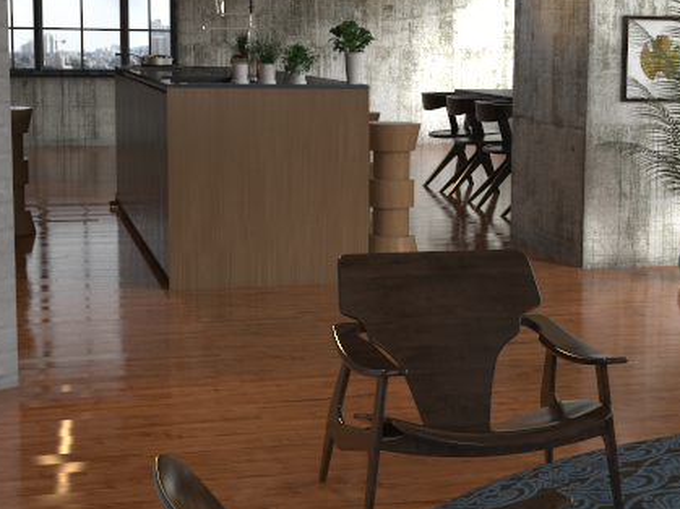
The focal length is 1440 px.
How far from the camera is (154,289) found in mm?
8998

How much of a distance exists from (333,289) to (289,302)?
1.65 feet

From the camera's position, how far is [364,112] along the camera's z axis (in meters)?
9.06

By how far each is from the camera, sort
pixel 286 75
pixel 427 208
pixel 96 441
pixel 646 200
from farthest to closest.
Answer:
pixel 427 208 > pixel 286 75 > pixel 646 200 > pixel 96 441

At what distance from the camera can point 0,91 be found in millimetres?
6352

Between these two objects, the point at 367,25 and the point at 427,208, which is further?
the point at 367,25

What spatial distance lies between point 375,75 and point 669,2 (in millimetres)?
11227

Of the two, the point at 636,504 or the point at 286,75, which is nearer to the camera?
the point at 636,504

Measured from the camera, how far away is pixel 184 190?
8.89 metres

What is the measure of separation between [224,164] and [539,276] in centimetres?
221

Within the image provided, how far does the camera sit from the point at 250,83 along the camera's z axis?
9007 millimetres

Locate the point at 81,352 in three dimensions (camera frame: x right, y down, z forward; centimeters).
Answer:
(-126, 48, 725)

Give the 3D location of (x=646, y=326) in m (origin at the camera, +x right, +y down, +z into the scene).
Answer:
(1.69, 0.40, 7.82)

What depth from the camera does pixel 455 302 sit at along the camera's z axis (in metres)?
5.18

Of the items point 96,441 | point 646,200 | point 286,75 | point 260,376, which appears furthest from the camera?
point 286,75

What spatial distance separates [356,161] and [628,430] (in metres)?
3.73

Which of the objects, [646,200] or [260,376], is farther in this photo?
[646,200]

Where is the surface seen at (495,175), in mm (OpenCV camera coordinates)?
(1484, -750, 13626)

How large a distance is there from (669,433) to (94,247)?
5.96m

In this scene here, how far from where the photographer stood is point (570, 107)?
990 cm

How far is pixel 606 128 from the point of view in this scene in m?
9.66

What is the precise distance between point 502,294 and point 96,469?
160 centimetres

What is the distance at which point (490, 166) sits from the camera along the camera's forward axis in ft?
47.2
